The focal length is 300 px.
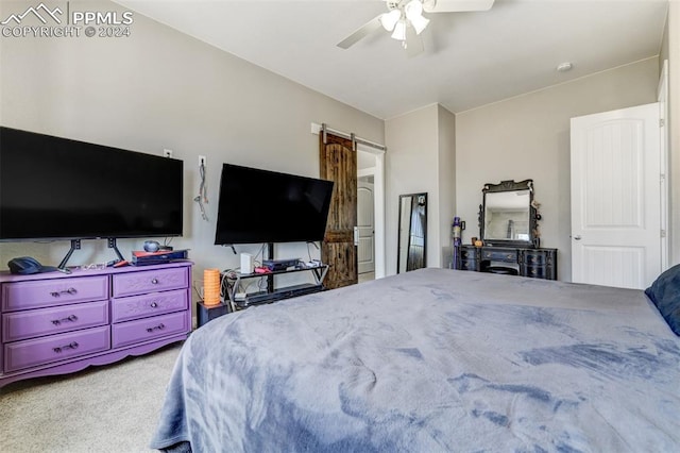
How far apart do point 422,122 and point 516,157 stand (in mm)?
1415

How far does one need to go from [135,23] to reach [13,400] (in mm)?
2899

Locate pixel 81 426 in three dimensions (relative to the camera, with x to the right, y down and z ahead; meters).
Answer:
(-1.33, 1.03, 1.53)

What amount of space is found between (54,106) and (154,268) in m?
1.40

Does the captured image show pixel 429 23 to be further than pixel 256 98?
No

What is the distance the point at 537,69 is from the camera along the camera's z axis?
3.45 meters

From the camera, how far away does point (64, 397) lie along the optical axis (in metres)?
1.80

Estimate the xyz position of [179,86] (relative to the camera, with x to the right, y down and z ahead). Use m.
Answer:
(-1.53, -1.33, 2.84)

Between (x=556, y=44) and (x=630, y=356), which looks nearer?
(x=630, y=356)

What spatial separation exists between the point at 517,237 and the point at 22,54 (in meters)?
5.18

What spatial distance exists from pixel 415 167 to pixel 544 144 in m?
1.68

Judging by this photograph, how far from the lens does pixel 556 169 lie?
3.83 m

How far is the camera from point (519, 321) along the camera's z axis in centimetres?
113

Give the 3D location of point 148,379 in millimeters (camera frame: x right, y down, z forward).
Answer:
(-1293, 1028, 2012)

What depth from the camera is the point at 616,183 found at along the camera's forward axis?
315cm

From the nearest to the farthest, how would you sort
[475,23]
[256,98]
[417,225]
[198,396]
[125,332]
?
[198,396]
[125,332]
[475,23]
[256,98]
[417,225]

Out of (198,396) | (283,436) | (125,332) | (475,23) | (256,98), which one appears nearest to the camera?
(283,436)

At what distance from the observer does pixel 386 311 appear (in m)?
1.26

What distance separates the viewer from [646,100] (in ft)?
10.7

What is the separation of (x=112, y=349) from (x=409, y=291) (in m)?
2.13

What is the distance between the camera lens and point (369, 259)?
6832mm

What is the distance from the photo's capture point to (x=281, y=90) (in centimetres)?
362

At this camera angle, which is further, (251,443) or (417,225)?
(417,225)
